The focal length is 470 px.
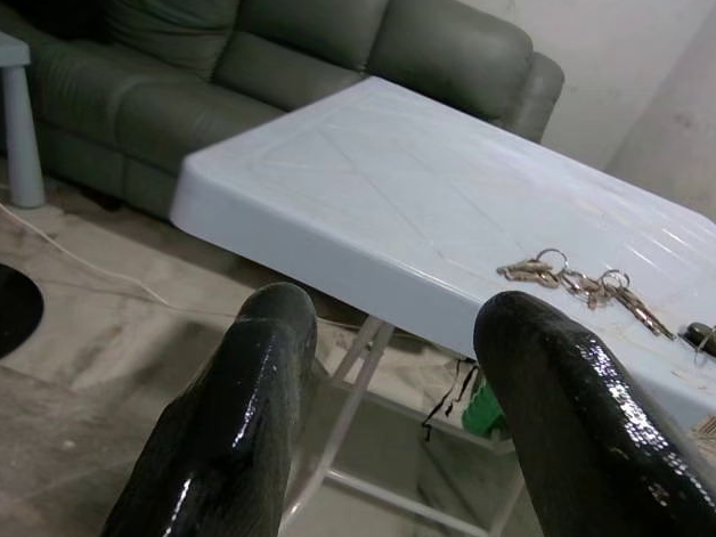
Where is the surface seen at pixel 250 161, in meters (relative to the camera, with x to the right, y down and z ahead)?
(-0.076, -0.076, 0.331)

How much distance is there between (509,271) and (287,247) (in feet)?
0.516

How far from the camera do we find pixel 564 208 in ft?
1.869

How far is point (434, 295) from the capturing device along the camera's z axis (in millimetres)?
281

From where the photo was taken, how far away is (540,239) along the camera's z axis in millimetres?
418

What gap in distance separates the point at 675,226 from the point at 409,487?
28.17 inches

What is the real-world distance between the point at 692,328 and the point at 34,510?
3.193 feet

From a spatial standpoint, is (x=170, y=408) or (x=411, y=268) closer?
(x=170, y=408)

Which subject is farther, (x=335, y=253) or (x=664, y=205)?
(x=664, y=205)

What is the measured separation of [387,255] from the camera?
0.283 metres

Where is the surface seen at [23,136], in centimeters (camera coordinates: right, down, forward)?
(-85.7, -33.9, 119.6)

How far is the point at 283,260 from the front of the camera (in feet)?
0.948

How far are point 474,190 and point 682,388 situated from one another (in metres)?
0.266

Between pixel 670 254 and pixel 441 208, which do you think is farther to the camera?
pixel 670 254

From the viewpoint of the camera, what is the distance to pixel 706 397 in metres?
0.280

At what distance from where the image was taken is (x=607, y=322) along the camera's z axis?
320 millimetres

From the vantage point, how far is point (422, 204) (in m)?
0.390
